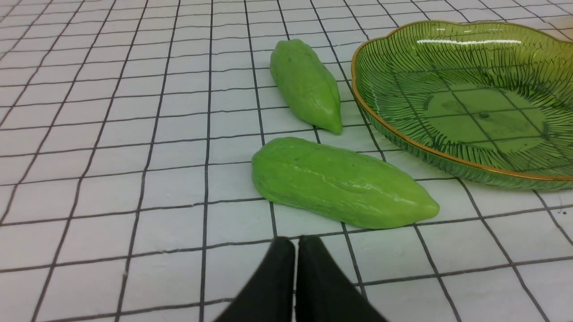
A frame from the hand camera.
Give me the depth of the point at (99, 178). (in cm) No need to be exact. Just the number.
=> 30
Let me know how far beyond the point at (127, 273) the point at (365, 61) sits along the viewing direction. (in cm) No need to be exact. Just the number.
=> 15
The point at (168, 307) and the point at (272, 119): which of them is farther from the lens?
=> point at (272, 119)
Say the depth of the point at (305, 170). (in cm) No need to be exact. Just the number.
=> 26
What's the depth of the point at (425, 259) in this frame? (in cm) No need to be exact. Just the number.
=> 25
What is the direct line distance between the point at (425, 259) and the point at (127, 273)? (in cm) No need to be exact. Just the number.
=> 18
